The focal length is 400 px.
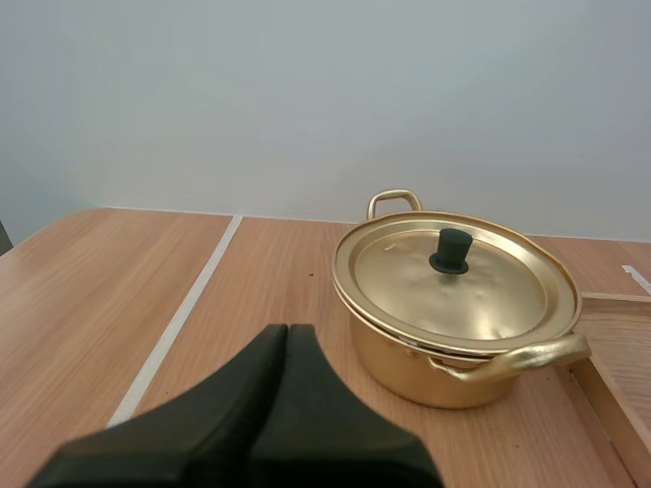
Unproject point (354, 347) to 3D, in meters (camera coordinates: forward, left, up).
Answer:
(0.297, -0.016, -0.078)

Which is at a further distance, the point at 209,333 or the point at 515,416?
the point at 209,333

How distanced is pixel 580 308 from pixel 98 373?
0.328 m

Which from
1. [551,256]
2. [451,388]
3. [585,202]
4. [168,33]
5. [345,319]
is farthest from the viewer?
[585,202]

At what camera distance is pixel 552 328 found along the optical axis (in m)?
0.230

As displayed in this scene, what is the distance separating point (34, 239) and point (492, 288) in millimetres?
471

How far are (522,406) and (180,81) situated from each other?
43.8 centimetres

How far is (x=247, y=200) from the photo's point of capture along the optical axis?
0.491 metres

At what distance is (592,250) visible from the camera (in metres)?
0.458

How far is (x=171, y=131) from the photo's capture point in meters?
0.452

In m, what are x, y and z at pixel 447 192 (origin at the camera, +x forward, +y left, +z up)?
(0.466, -0.135, 0.059)

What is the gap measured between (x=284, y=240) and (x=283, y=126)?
12.8 cm

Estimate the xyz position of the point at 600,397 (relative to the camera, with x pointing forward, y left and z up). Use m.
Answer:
(0.262, -0.179, -0.103)

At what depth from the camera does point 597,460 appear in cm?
23.8

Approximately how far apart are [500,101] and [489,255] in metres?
0.198

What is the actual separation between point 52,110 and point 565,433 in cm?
58.0

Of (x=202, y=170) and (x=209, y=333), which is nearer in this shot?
(x=209, y=333)

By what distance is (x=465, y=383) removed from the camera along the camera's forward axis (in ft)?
0.784

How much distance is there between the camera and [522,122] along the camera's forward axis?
1.372ft

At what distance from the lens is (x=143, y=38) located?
15.80 inches

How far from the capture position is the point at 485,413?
26.4 centimetres

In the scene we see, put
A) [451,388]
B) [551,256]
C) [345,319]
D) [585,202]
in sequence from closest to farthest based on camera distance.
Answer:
[451,388]
[551,256]
[345,319]
[585,202]

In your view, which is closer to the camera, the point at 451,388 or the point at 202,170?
the point at 451,388
